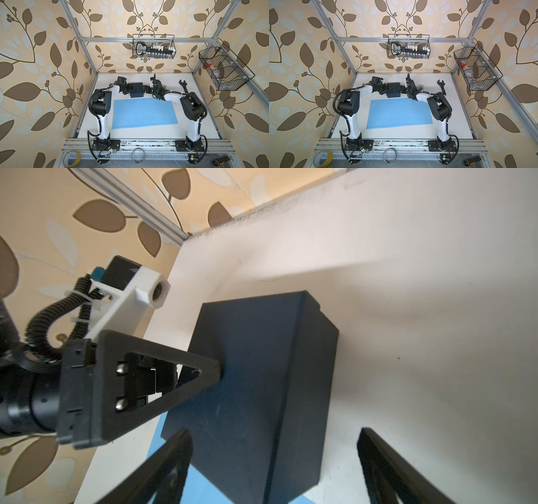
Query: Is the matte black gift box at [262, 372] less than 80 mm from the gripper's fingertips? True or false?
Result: True.
